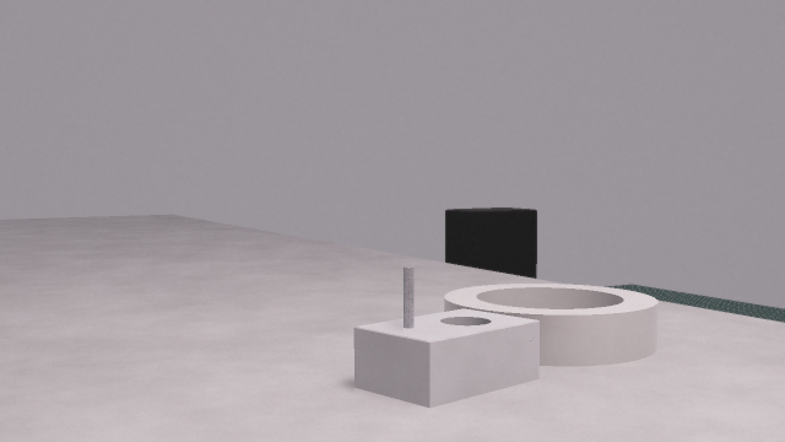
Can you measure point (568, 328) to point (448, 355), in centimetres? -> 8.8
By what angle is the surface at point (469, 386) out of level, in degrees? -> 90
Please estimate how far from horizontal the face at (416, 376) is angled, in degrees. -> 90
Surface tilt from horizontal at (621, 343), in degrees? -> 90
